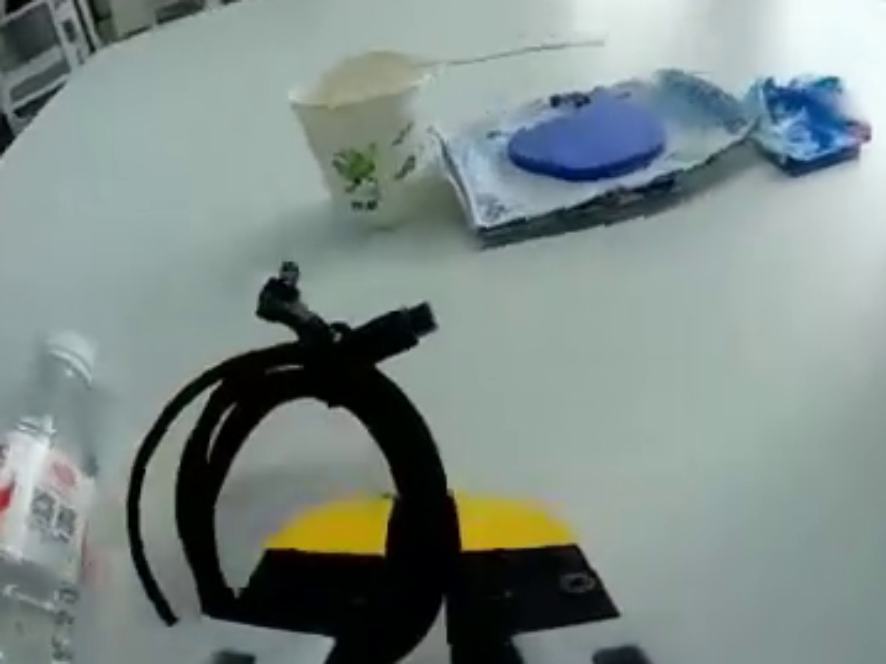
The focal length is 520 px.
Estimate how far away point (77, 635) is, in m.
0.14
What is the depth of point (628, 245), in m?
0.26
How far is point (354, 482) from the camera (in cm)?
18.5
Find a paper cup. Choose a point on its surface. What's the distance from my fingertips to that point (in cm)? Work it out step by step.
Where the fingertips would meet: at (415, 466), depth ~ 12.4 cm
Paper cup: at (361, 109), depth ~ 23.8 cm
Ahead = object depth - fingertip depth = 23.8 - 12.4 = 11.4 cm
Right of the fingertips ~ -2.8 cm
Down from the fingertips ~ -12.4 cm
Total distance = sqrt(ahead**2 + right**2 + down**2) = sqrt(11.4**2 + (-2.8)**2 + (-12.4)**2) = 17.1 cm
